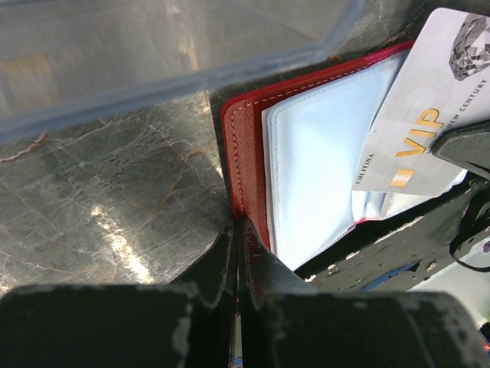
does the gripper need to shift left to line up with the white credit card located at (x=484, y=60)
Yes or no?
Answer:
No.
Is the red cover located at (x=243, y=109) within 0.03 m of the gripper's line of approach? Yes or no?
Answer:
No.
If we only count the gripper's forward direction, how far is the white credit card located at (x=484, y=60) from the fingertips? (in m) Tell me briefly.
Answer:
Approximately 0.03 m.
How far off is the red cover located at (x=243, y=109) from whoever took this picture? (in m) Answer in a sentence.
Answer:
It's about 0.11 m away.
